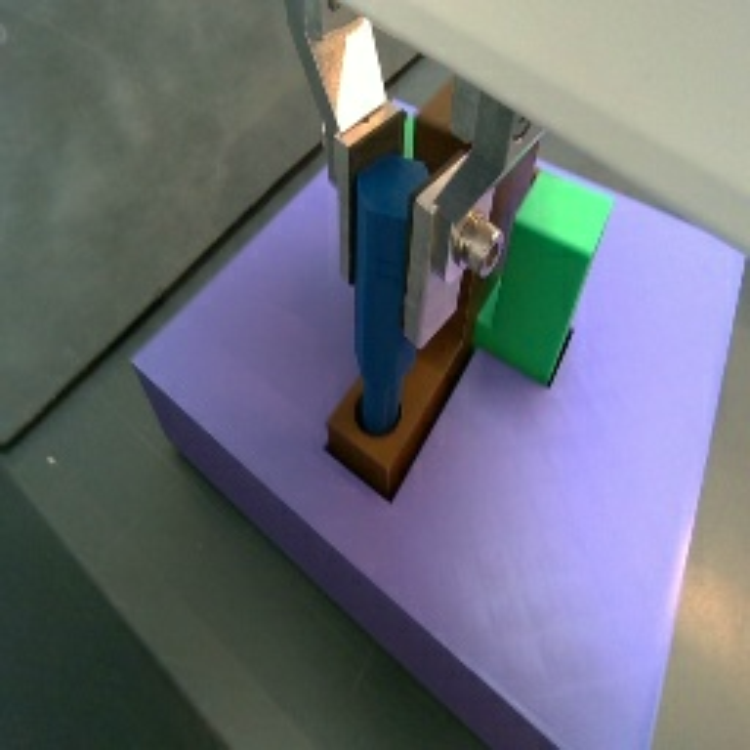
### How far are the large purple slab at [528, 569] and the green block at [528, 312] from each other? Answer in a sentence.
It comes to 7.6 centimetres.

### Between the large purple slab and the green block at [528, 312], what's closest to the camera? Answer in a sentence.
It's the large purple slab.

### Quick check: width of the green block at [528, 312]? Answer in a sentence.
My estimate is 2.9 centimetres.

